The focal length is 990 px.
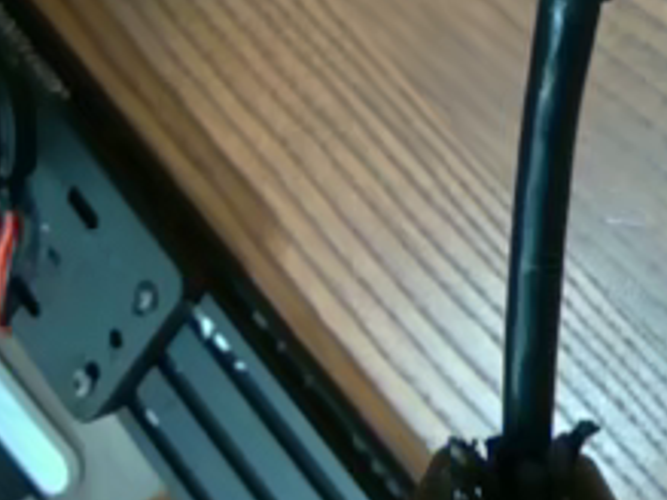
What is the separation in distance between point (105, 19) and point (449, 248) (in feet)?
0.488

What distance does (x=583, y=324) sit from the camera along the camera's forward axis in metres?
0.254

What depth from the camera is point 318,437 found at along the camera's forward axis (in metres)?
0.292

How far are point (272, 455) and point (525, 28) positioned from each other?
142 millimetres

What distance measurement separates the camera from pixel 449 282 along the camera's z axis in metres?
0.278

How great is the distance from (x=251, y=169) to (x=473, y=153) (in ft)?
0.260

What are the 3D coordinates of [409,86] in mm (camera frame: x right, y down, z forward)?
(21, -46, 276)

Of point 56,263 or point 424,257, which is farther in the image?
point 56,263

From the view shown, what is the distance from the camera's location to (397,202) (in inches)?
11.19

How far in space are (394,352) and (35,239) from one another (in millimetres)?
122

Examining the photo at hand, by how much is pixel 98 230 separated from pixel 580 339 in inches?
5.90

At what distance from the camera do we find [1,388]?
5.729 ft

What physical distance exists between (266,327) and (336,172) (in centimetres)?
5.3

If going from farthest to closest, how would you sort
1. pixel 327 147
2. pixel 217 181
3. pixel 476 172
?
pixel 217 181 > pixel 327 147 > pixel 476 172

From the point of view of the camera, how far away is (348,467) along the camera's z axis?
0.290 metres

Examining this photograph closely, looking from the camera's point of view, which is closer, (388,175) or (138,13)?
(388,175)

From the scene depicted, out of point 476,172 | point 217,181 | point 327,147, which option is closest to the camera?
point 476,172

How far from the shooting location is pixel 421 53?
27.1 centimetres

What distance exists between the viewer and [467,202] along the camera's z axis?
0.270m

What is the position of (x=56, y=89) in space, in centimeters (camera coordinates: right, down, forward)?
(-8.4, -5.1, 32.7)

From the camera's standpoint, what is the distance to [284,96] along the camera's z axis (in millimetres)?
303

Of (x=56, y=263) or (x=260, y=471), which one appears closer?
(x=260, y=471)

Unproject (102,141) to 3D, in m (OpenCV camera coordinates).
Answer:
(-0.070, -0.035, 0.328)
